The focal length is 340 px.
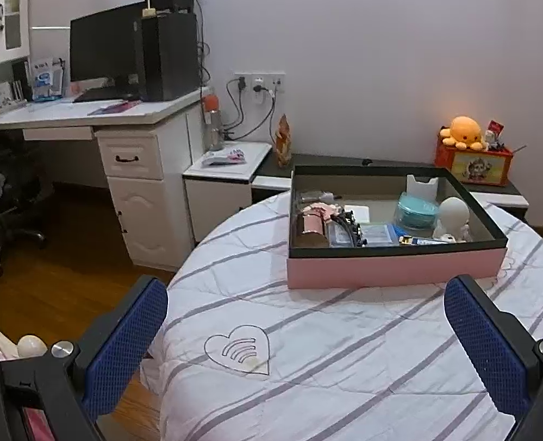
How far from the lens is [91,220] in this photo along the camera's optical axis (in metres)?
1.880

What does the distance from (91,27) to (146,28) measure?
1.741 ft

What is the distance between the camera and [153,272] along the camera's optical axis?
1.494 metres

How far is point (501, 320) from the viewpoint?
0.074 m

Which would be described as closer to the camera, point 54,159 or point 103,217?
point 103,217

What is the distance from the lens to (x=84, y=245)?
166.1cm

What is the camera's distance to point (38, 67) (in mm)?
1686

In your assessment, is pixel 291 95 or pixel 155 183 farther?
pixel 291 95

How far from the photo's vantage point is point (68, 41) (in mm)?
1592

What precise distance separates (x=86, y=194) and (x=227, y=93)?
1368 mm

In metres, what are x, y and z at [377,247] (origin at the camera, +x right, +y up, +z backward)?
(0.117, -0.032, -0.361)

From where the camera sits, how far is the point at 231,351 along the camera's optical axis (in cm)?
31.5

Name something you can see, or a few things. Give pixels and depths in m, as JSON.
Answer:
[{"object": "white holder", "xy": [422, 185], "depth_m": 0.499}, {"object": "round table", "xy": [366, 377], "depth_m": 0.281}, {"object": "copper cylinder", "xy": [309, 227], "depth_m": 0.421}, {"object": "white desk", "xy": [94, 126], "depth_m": 1.185}, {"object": "teal round container", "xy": [414, 212], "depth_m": 0.461}, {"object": "white figurine", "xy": [453, 216], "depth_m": 0.411}]

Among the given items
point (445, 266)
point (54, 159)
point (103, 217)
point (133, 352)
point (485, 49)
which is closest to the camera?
point (133, 352)

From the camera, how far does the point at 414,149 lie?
146.8 cm

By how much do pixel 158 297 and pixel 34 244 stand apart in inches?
81.68

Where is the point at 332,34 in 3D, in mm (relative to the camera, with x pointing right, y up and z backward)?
(259, 812, -1287)

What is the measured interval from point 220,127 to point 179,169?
0.344 metres
